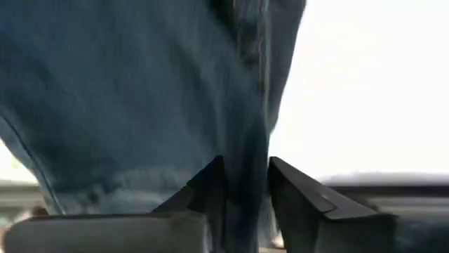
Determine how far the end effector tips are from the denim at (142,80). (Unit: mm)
91mm
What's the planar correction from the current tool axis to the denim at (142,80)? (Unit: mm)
left: 65mm, up: 34mm
